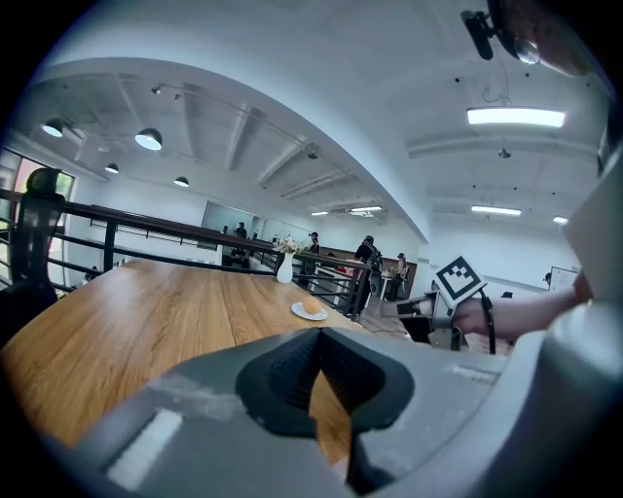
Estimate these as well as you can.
[request] Which has the larger distance to the camera, the point at (298,309) or the point at (287,290)? Reply in plain English.
[reply] The point at (287,290) is the more distant one.
[request] Which has the larger distance to the camera, the point at (226,126) or the point at (384,327)? Reply in plain English.
[reply] The point at (226,126) is the more distant one.
[request] Which has the larger distance to the camera, the point at (398,156) or the point at (410,184)? Reply in plain English.
[reply] The point at (410,184) is the more distant one.
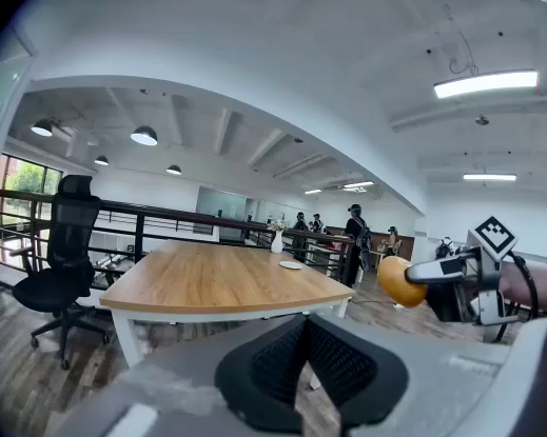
[request] Which has the larger distance to the camera, the point at (438,225) or the point at (398,133)? Reply in plain English.
[reply] The point at (438,225) is the more distant one.
[request] Which has the larger distance to the camera, the point at (404,250) or the point at (401,149)? Reply in plain English.
[reply] The point at (404,250) is the more distant one.
[request] Which has the larger distance to the camera, the point at (204,144) or the point at (215,324)? Reply in plain English.
[reply] The point at (204,144) is the more distant one.
